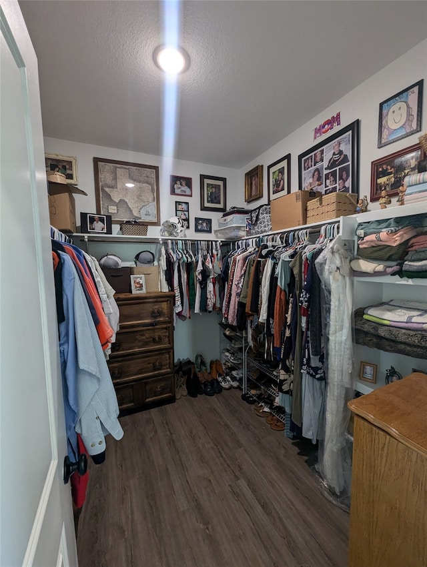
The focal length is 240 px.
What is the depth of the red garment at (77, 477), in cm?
89.1
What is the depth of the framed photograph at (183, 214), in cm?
285.2
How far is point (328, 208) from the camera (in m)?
1.645
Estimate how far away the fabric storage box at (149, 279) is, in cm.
242.8
